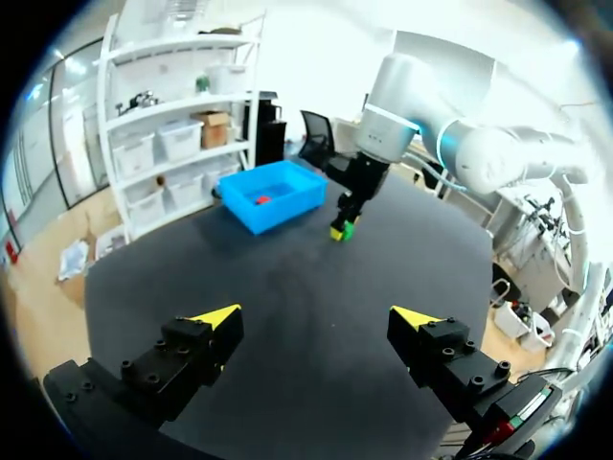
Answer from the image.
Operator: Give the 3D distance separating pixel (442, 286) and pixel (248, 80).
Robot: 1794 millimeters
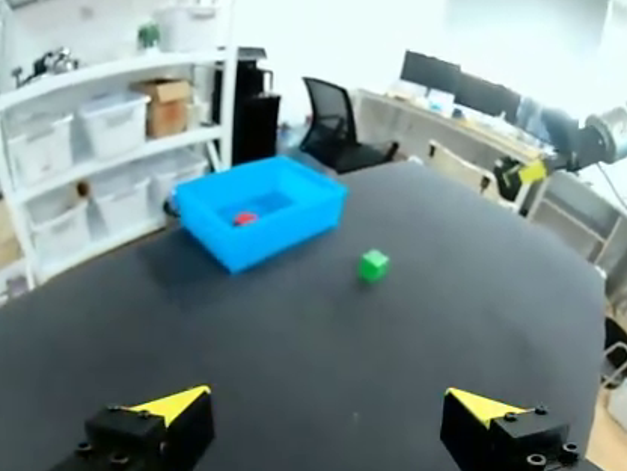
Operator: Give the 3D distance separating pixel (350, 169) and pixel (332, 109).
Robot: 360 millimeters
